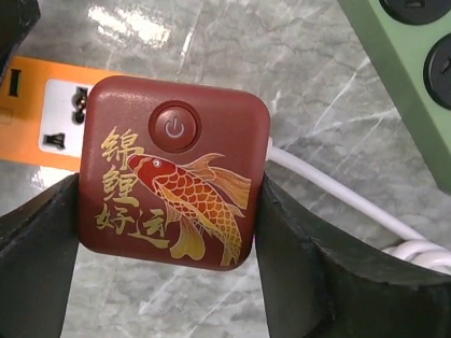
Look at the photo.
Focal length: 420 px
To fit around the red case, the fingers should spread 6 cm.
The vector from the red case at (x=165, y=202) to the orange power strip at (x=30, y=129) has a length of 9 cm.
